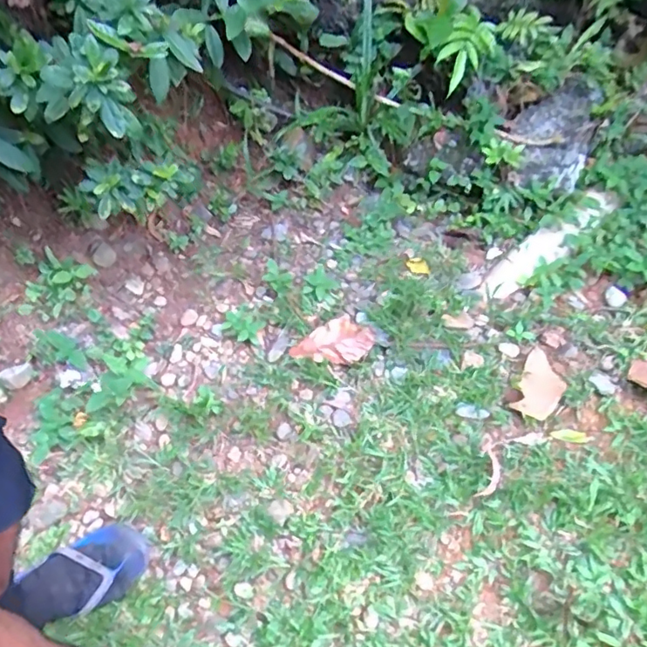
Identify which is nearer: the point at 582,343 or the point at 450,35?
the point at 582,343

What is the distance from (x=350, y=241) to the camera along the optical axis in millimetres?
1194

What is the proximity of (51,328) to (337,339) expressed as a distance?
1.867ft

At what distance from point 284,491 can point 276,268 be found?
449mm

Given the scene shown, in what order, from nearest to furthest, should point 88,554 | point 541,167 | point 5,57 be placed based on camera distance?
point 5,57 < point 88,554 < point 541,167

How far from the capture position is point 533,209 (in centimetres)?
115.5

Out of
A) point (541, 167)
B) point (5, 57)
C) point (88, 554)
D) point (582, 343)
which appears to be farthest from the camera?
point (541, 167)

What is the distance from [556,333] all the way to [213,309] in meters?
0.662

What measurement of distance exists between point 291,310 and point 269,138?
1.673ft

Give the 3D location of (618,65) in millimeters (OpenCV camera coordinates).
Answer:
(626, -546, 1199)

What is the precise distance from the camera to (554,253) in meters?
1.111

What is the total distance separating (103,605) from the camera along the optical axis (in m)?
0.881

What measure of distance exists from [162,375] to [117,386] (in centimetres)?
8.3

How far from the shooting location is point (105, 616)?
2.876 feet

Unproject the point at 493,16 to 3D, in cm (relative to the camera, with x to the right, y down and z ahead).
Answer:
(38.8, -70.4, 129.4)

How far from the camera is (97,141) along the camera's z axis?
1124mm

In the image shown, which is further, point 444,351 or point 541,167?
point 541,167

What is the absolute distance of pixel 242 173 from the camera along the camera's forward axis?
1.332 metres

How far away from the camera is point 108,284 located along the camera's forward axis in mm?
1168

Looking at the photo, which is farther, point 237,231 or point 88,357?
point 237,231

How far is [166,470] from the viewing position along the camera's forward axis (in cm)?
97.1

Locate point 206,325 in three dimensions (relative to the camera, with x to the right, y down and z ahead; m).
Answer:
(-0.232, 0.004, 1.119)

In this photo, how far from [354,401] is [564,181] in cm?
62.4
